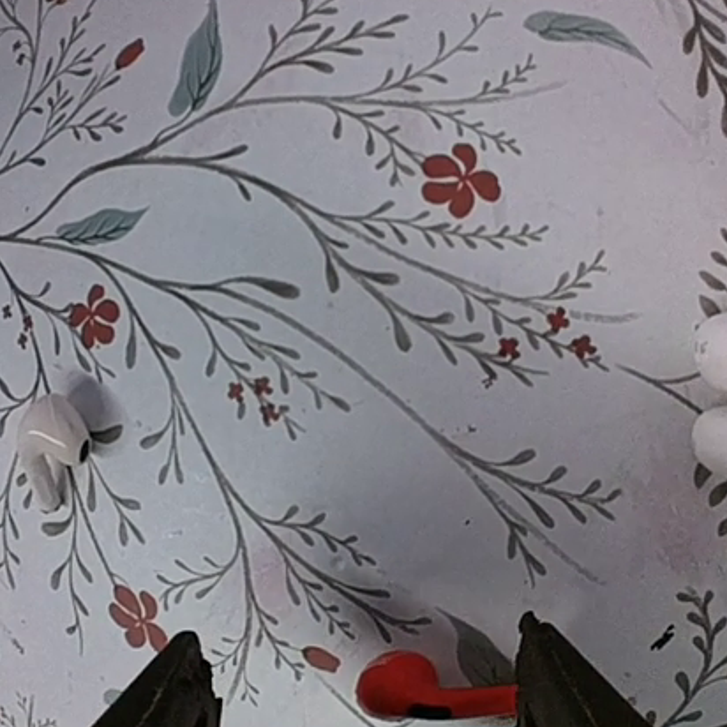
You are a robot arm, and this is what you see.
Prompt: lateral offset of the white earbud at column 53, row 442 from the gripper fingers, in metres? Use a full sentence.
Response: Measured sideways from the fingers, the position of the white earbud at column 53, row 442 is 0.069 metres left.

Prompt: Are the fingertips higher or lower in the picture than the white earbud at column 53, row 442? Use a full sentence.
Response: The fingertips are lower in the picture.

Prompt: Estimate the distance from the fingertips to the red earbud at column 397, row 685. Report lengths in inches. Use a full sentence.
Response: The Euclidean distance from the gripper fingertips to the red earbud at column 397, row 685 is 0.7 inches.

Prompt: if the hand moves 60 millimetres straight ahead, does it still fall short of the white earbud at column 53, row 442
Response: no

